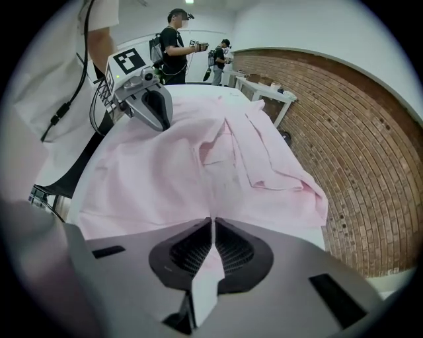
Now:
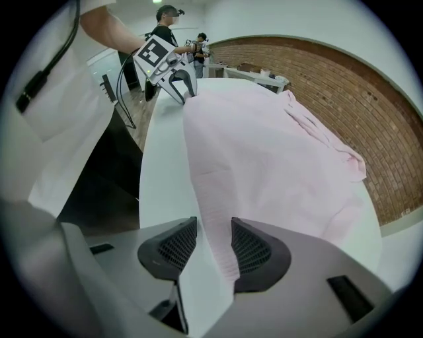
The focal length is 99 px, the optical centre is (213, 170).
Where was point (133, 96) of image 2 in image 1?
hidden
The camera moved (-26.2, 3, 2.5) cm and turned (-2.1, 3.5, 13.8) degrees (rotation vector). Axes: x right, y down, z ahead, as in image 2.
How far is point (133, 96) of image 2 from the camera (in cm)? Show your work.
In image 1: hidden, so can't triangulate
Estimated depth ≈ 271.0 cm
